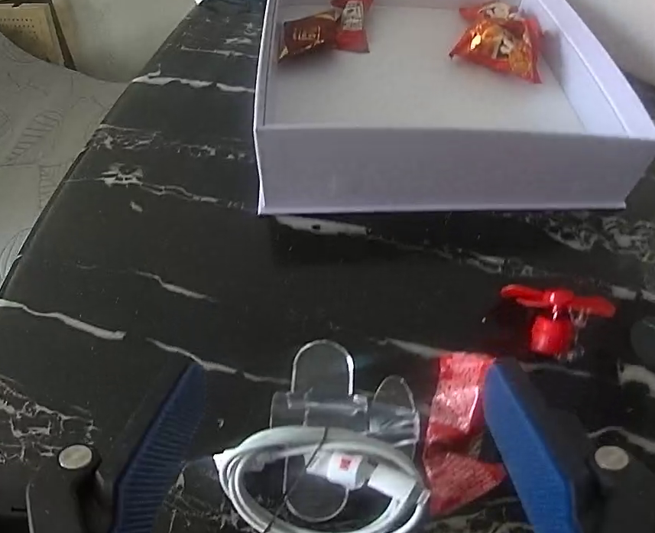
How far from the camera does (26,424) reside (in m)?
0.181

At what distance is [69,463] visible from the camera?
71mm

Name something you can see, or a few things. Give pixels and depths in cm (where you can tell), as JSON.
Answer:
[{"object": "black marble table", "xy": [178, 276], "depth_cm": 22.4}, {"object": "red-and-gold snack pack", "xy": [498, 41], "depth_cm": 28.6}, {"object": "coiled white cable", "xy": [324, 487]}, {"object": "lilac gift box", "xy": [438, 176], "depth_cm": 22.4}, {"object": "clear plastic stand", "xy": [338, 399]}, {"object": "crumpled red wrapper", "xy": [456, 445], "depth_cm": 17.5}]

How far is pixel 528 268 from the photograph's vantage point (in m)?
0.231

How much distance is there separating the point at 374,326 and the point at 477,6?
0.302m

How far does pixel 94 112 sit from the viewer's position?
0.694 meters

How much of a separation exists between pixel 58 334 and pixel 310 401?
131mm

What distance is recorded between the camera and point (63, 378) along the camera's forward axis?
0.194m

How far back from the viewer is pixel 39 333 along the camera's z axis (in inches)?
8.06

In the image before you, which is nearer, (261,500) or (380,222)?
(261,500)

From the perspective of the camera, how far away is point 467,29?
30.5cm

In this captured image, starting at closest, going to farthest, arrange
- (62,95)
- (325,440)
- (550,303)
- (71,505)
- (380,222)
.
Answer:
(71,505) → (325,440) → (550,303) → (380,222) → (62,95)

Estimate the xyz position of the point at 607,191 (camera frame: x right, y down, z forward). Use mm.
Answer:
(165, -42, 240)

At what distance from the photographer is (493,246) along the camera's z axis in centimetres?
23.7

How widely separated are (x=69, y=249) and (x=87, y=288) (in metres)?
0.030

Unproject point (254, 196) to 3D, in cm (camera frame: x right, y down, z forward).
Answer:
(-4.0, -3.8, 25.0)

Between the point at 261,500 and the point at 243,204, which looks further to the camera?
the point at 243,204

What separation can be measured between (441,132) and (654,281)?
159 mm
